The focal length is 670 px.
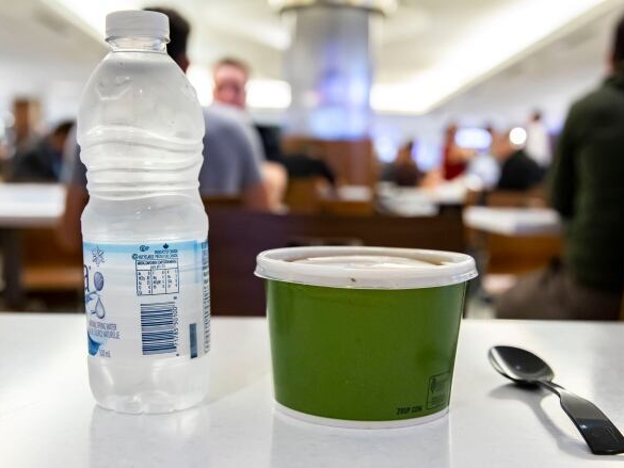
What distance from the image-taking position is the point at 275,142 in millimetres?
5477

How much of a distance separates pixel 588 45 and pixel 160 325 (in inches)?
368

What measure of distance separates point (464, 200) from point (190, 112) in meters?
3.94

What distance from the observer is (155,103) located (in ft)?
2.03

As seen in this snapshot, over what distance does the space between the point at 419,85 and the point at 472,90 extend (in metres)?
3.65

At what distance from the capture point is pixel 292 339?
1.80 ft

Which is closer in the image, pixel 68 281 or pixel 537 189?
pixel 68 281

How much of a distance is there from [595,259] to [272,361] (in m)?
1.68

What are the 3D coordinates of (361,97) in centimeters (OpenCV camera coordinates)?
(62, -171, 836)

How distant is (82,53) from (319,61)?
161 inches

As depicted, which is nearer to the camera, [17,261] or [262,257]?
[262,257]

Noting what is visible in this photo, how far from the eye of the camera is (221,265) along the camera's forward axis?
4.30ft

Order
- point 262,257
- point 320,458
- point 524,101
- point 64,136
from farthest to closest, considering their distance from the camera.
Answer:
point 524,101
point 64,136
point 262,257
point 320,458

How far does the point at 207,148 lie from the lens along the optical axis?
2.19 meters

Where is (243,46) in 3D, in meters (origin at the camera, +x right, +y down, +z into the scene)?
(-1.15, -3.16, 11.25)

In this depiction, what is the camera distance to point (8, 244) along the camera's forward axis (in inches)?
110

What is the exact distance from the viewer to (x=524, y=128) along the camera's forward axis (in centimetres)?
1423

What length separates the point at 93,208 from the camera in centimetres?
59

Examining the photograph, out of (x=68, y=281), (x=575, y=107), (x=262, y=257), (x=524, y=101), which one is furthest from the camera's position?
(x=524, y=101)

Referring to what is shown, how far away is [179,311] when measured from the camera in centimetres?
55

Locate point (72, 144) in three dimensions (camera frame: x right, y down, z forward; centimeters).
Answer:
(-75, -28, 210)

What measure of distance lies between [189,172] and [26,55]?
1105 centimetres

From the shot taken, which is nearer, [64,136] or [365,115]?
[64,136]
